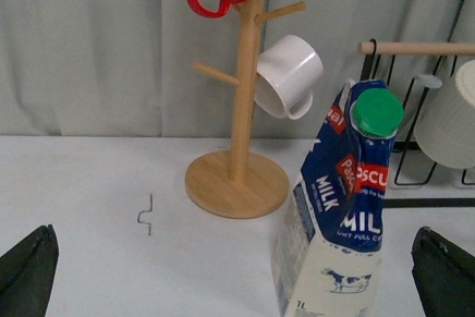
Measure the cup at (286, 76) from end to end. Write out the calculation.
True size ≈ 9.2 cm
Edges: (273, 116), (300, 38)
Size in pixels = √((300 − 273)² + (116 − 38)²) = 83 px
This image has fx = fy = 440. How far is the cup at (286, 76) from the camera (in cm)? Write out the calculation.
Depth = focal length × true size / size in pixels = 440 × 9.2 / 83 = 48.8 cm
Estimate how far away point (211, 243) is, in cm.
45.4
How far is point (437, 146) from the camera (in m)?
0.470
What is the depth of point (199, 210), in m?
0.498
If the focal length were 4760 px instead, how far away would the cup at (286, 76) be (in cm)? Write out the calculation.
Depth = focal length × true size / size in pixels = 4760 × 9.2 / 83 = 527.6 cm
